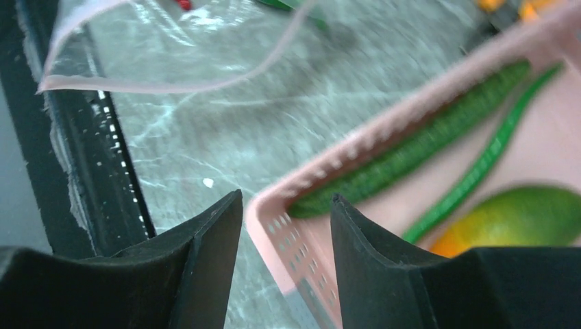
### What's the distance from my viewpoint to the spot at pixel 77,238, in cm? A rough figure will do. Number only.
31

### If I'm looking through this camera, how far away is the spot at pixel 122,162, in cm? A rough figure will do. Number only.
31

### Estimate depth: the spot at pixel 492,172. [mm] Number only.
249

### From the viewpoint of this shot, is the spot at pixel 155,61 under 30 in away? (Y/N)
Y

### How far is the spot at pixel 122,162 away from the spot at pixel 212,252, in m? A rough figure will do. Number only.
0.27

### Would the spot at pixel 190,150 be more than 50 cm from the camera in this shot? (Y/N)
N

